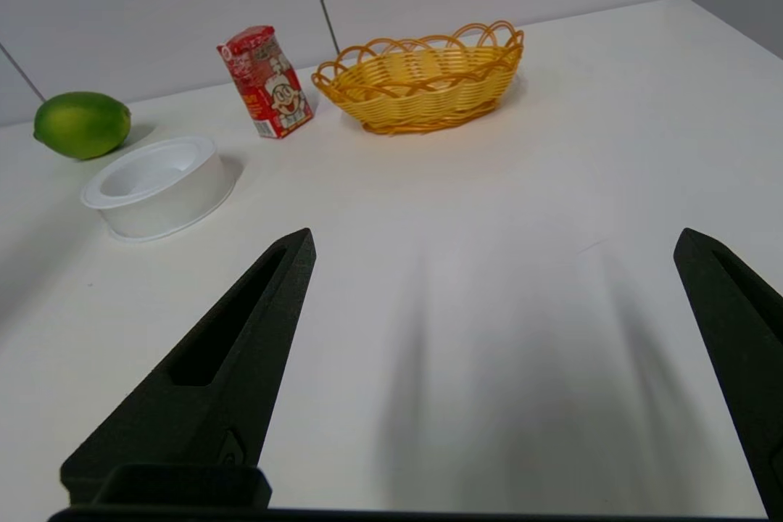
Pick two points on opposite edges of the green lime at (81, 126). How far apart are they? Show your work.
Physical size ≈ 6.4 cm
Edge pixels: (81, 92), (81, 159)
Apparent size = 159 − 92 = 67 px
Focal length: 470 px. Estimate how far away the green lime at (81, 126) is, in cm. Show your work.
Depth = focal length × physical size ÷ apparent size = 470 × 6.4 ÷ 67 = 44.9 cm
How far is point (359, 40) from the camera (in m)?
0.587
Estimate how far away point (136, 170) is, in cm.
37.4
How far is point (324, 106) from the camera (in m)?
0.493
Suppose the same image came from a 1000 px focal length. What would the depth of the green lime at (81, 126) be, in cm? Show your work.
Depth = focal length × physical size ÷ apparent size = 1000 × 6.4 ÷ 67 = 95.5 cm
